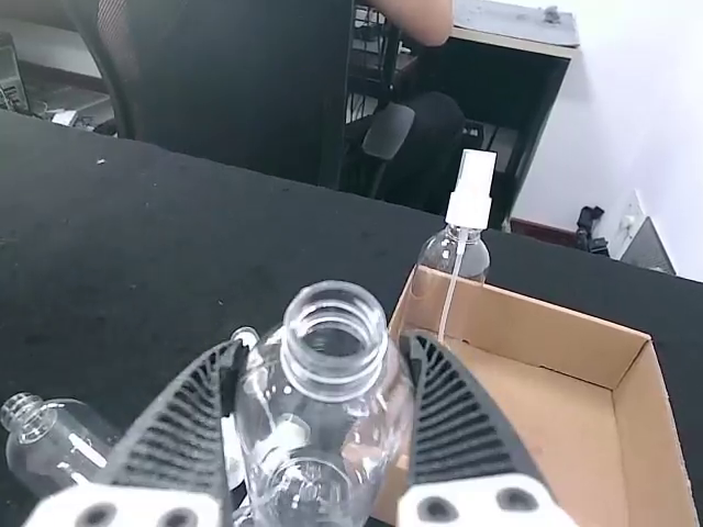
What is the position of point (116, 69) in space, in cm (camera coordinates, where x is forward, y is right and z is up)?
(69.1, -31.2, 26.2)

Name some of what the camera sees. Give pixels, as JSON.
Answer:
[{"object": "upright clear bottle", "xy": [334, 320]}]

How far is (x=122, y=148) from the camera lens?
46.6 centimetres

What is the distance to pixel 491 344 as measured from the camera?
33.3 centimetres

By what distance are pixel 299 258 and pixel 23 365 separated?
188 mm

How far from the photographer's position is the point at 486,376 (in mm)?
320

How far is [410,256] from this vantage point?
0.400 metres

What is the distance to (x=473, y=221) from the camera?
26.6 centimetres

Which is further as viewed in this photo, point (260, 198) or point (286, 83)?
point (286, 83)

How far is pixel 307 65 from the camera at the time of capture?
2.003ft

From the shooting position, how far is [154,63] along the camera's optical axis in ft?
2.202

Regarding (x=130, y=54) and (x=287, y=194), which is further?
(x=130, y=54)

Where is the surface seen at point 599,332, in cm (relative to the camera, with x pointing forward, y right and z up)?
(30.5, 15.5, -4.4)

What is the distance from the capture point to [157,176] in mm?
438

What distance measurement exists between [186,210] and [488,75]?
866 millimetres

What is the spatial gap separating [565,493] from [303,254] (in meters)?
0.231

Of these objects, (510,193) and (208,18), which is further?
(510,193)

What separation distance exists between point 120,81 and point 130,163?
0.322m
